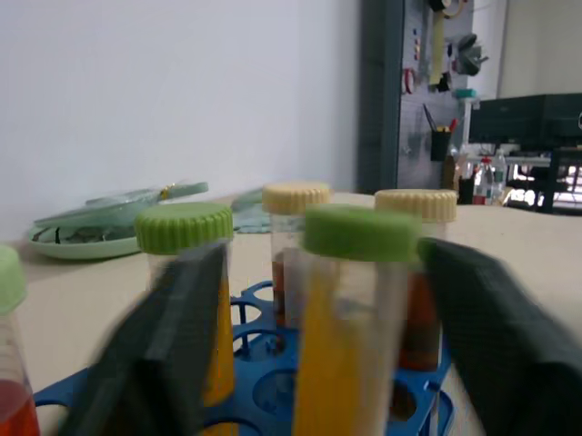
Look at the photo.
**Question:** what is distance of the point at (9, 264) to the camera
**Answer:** Roughly 0.084 metres

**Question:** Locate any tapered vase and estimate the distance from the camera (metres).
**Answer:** Not visible

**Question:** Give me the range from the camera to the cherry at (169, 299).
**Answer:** Can't see any cherry

